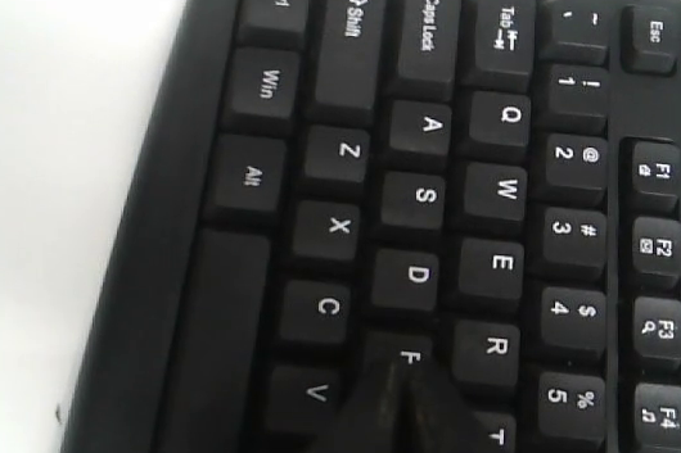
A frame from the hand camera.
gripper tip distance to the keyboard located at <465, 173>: 6.5 centimeters
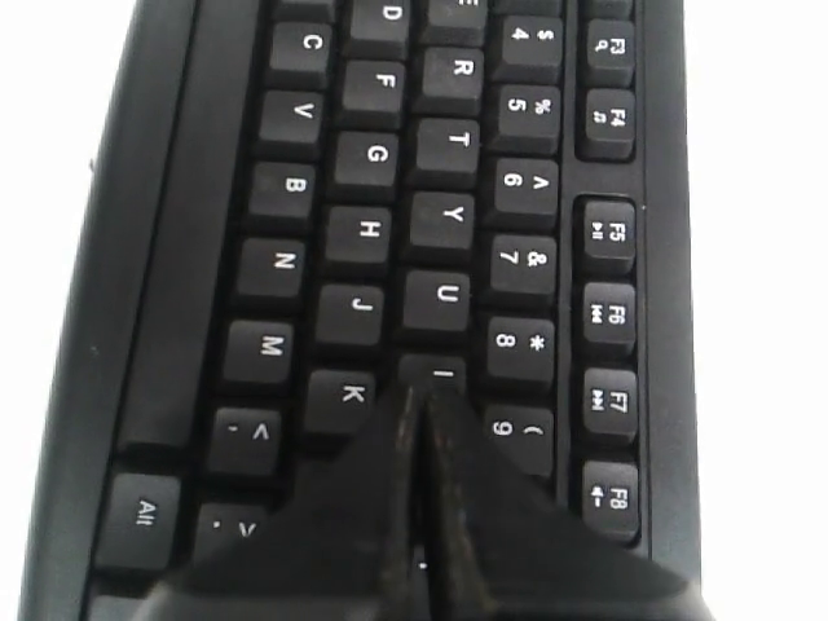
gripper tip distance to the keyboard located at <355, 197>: 6.5 centimeters
